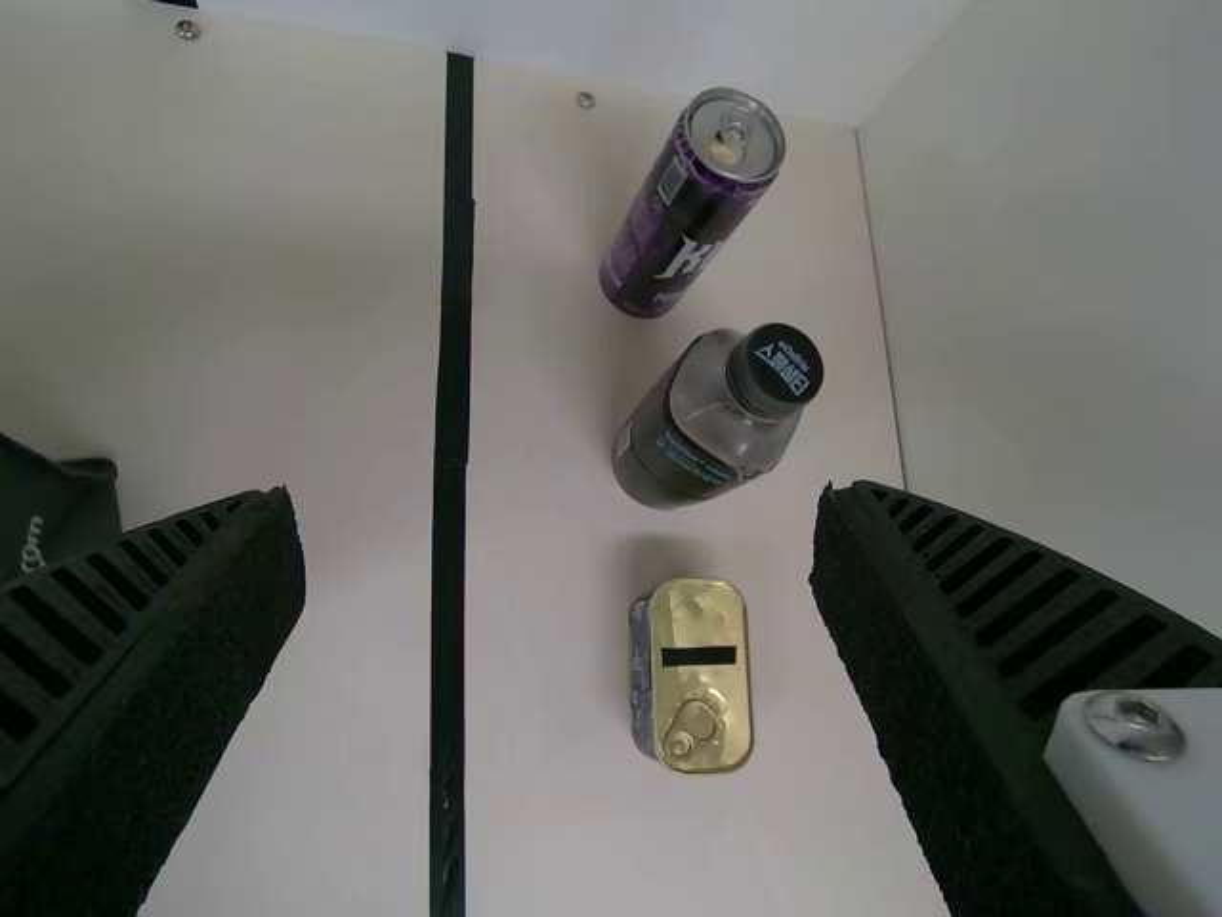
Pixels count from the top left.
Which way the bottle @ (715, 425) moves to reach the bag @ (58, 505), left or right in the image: left.
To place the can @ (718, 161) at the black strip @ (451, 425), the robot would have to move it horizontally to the left in the image.
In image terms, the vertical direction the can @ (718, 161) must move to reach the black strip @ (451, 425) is down.
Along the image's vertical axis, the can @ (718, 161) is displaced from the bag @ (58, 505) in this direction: up.
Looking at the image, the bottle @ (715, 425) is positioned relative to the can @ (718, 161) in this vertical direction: down.
